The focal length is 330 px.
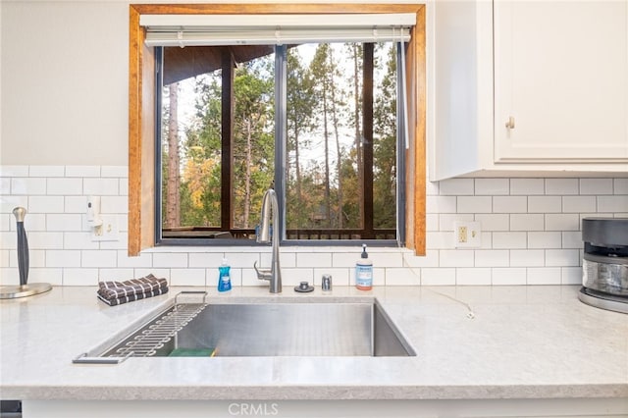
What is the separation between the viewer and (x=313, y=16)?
1425 mm

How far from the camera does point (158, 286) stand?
1281 millimetres

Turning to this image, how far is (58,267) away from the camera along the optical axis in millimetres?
1426

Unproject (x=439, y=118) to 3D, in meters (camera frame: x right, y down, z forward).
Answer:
(0.52, -0.38, 1.39)

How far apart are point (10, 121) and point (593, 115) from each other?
87.4 inches

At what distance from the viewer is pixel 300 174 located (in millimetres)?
1634

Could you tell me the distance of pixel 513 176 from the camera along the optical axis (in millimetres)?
1326

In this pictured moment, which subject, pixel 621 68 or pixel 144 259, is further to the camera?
pixel 144 259

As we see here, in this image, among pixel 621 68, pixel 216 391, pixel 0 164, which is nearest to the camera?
pixel 216 391

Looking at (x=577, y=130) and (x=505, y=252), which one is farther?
(x=505, y=252)

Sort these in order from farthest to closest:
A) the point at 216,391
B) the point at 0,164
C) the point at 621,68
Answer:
the point at 0,164
the point at 621,68
the point at 216,391

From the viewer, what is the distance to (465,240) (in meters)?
1.44

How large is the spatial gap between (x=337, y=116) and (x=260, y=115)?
1.24 ft

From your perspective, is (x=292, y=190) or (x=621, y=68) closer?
(x=621, y=68)

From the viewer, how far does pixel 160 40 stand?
144 cm

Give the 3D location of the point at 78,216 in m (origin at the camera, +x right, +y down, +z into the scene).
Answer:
(-1.02, 0.03, 1.44)

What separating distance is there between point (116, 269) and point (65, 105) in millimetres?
741

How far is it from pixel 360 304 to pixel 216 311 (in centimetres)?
55

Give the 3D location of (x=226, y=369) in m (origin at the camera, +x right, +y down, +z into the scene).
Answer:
(-0.19, 0.34, 0.70)

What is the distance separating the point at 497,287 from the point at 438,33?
1.11 meters

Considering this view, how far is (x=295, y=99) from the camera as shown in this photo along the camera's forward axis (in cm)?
162

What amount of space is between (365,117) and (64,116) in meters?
1.35

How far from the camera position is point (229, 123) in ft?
5.40
